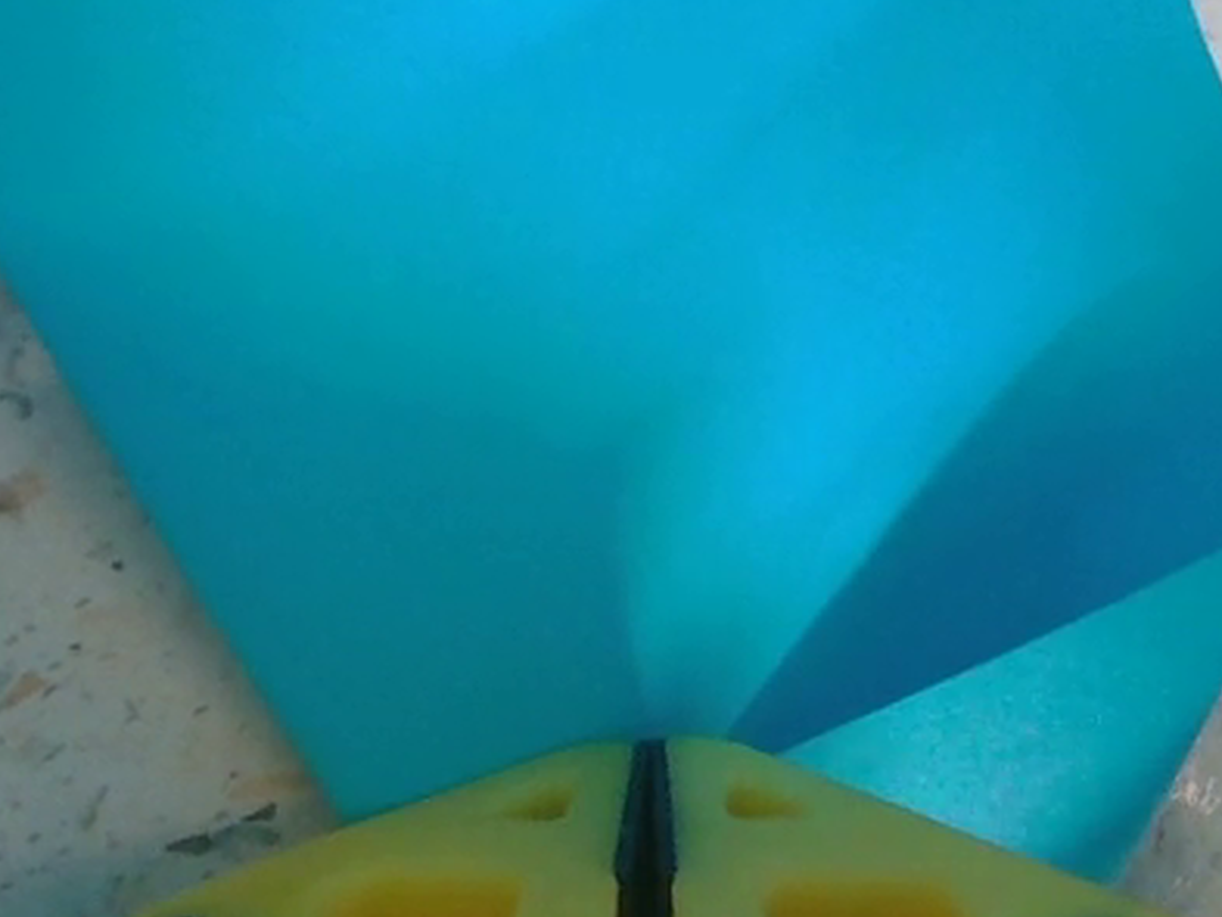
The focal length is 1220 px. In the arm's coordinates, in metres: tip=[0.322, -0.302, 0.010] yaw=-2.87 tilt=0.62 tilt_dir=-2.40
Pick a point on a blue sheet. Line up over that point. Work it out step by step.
Blue sheet: at (570, 104)
Where the gripper would land: (644, 797)
Gap right in the image ≈ -0.006 m
Gap up in the image ≈ 0.053 m
Image right, in the arm's axes = (cos(yaw), sin(yaw)) = (cos(-2.87), sin(-2.87)) = (-0.963, -0.268)
Image up, in the arm's axes = (-sin(yaw), cos(yaw)) = (0.268, -0.963)
Move = gap right * image right + gap up * image up = -0.006 * (-0.963, -0.268) + 0.053 * (0.268, -0.963) = (0.020, -0.049) m
Target = tip + move = (0.322, -0.302) + (0.020, -0.049) = (0.342, -0.351) m
Distance to move = sqrt(0.020^2 + (-0.049)^2) = 0.053 m
Lined up to begin with (within 0.02 m)? 0.053 >= 0.02, so no
